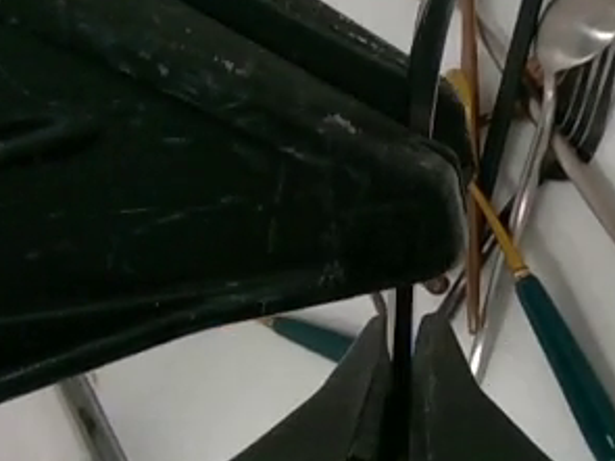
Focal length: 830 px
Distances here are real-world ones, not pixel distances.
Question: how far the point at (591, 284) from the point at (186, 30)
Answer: 261 mm.

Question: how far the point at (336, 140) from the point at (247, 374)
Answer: 404 mm.

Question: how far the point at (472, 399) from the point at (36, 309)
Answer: 50 mm.

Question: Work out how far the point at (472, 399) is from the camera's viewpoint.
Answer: 99 mm.

